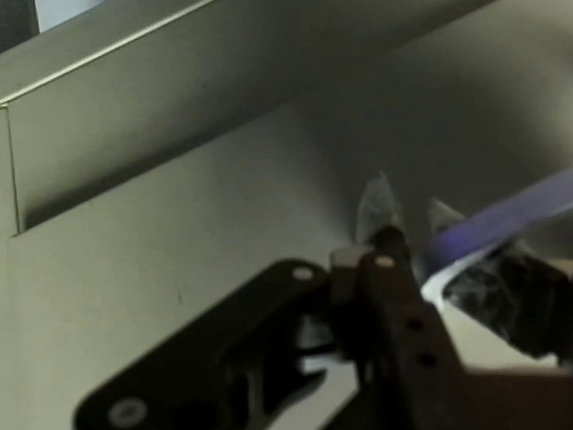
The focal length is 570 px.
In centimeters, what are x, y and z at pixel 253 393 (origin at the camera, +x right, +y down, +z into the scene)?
(-0.6, 3.2, 10.5)

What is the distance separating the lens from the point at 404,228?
0.606 feet

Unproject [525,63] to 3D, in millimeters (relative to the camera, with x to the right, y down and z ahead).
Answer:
(84, -53, 195)

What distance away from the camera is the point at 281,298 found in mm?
112

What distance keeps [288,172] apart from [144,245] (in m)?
0.059

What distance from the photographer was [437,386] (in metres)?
0.082

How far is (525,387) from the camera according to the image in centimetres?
9.3

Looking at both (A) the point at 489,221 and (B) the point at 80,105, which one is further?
(B) the point at 80,105

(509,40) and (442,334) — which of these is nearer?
(442,334)

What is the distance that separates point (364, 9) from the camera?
0.801ft

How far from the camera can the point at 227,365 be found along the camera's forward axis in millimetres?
95

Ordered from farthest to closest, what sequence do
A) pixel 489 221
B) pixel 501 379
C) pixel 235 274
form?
pixel 235 274
pixel 489 221
pixel 501 379

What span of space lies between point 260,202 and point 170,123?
0.066 metres

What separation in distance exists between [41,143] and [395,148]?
0.160 meters

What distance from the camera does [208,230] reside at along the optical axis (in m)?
0.207

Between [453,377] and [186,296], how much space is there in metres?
0.129

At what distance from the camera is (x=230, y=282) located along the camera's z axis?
19.6cm

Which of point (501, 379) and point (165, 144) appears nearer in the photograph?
point (501, 379)

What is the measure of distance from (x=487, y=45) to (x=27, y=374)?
7.88 inches

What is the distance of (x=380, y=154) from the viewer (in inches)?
7.81

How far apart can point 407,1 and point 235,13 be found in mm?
79

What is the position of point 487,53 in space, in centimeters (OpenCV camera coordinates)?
(7.2, -5.8, 20.2)

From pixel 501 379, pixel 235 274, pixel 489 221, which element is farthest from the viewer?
pixel 235 274
